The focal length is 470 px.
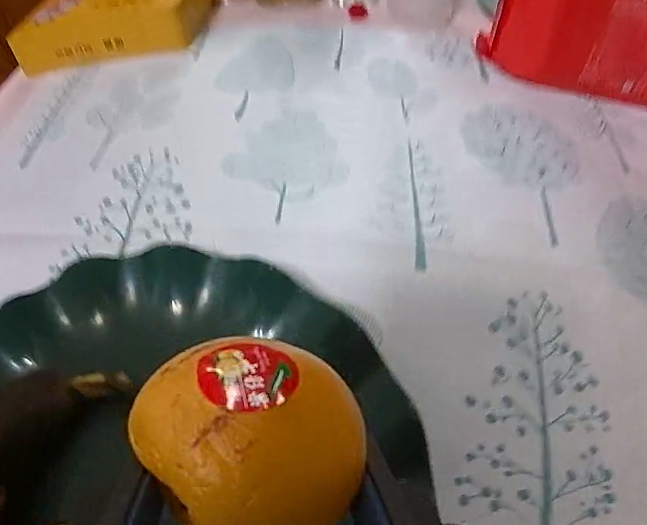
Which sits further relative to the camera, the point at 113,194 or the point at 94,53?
the point at 94,53

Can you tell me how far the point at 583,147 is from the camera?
0.292 m

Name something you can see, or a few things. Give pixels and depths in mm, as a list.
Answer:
- stickered orange fruit [247, 457]: 84 mm

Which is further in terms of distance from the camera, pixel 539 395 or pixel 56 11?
pixel 56 11

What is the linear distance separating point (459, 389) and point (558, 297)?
0.079m

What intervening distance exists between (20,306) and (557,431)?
10.38 inches

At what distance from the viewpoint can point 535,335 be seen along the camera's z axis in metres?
0.213

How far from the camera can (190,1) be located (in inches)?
13.82

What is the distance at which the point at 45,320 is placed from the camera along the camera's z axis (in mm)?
196

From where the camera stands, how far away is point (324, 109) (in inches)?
12.02

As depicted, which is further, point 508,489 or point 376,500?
point 508,489

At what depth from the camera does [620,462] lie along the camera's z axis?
176 millimetres

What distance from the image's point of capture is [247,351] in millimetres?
100

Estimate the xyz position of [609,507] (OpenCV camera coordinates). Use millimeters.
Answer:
(138, 105, 165)

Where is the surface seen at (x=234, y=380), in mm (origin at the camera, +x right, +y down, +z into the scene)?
(-18, 24, 92)

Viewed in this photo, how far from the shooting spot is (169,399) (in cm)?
9.2

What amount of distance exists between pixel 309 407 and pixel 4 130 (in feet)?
1.252

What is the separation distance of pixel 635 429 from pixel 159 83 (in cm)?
38.9
